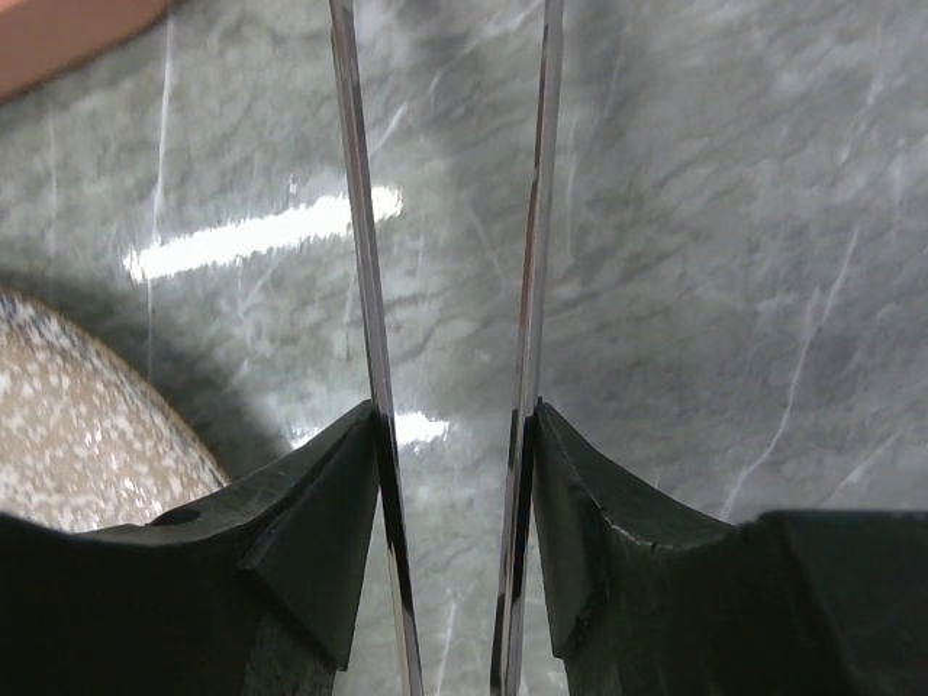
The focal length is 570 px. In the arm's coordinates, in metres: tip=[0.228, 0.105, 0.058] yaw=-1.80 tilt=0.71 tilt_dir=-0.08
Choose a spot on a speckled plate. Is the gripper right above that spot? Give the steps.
Speckled plate: pixel (97, 456)
Where the gripper would land: (479, 372)
Error right in the image ≈ -0.142 m
Error up in the image ≈ -0.033 m
Image right, in the arm's axes = (cos(yaw), sin(yaw)) = (cos(-1.80), sin(-1.80)) = (-0.227, -0.974)
Image up, in the arm's axes = (-sin(yaw), cos(yaw)) = (0.974, -0.227)
Move = error right × image right + error up × image up = -0.142 × (-0.227, -0.974) + (-0.033) × (0.974, -0.227) = (0.000, 0.146) m
Goal = tip + move = (0.228, 0.105) + (0.000, 0.146) = (0.228, 0.251) m
Length of the move = √(0.000² + 0.146²) = 0.146 m
Lined up (within 0.02 m)? 0.146 ≥ 0.02, so no
